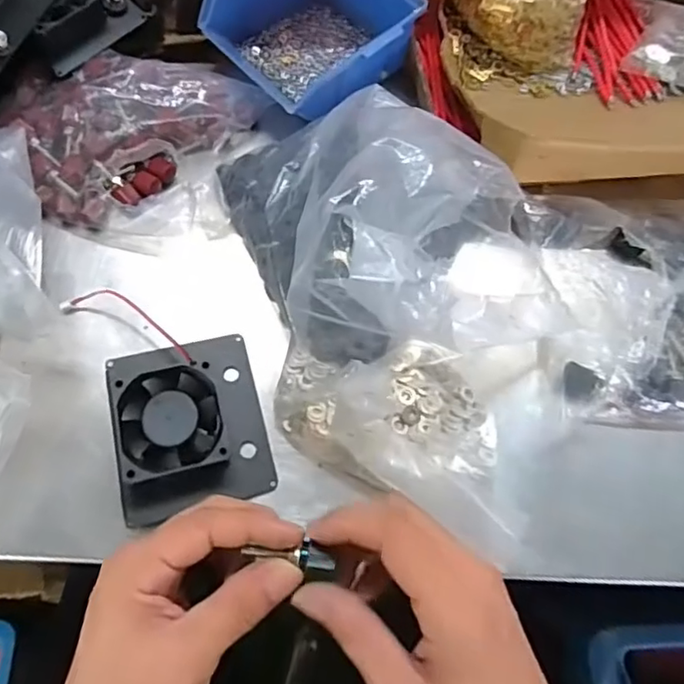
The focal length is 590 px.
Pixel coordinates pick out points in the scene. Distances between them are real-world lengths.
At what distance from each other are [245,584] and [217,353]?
0.149m

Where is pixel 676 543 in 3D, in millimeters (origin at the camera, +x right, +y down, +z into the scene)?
(181, 107, 370)

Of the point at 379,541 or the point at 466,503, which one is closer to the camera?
the point at 379,541

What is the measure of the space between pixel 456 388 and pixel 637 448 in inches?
4.34

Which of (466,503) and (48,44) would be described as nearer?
(466,503)

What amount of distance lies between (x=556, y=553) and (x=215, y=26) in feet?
1.405

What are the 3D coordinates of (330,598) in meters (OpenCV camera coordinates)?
(-0.007, 0.111, 0.284)

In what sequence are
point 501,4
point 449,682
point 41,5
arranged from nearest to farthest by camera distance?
1. point 449,682
2. point 41,5
3. point 501,4

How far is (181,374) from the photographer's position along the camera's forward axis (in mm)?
352

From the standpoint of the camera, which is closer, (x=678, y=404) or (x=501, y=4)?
(x=678, y=404)

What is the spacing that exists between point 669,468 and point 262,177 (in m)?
0.306

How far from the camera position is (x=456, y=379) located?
38.6cm

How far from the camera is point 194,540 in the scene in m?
0.278

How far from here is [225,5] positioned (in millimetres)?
425

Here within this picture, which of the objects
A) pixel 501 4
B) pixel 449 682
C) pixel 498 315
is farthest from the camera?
pixel 501 4

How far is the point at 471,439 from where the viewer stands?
14.69 inches

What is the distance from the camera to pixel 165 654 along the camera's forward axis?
0.850 feet

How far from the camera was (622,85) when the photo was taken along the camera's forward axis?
454 mm

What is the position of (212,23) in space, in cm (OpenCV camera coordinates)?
(-10.3, -25.2, 42.8)

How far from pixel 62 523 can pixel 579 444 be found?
1.046 ft

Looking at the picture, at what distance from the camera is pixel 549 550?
361mm

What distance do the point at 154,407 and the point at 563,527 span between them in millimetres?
241

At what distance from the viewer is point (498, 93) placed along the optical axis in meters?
0.457
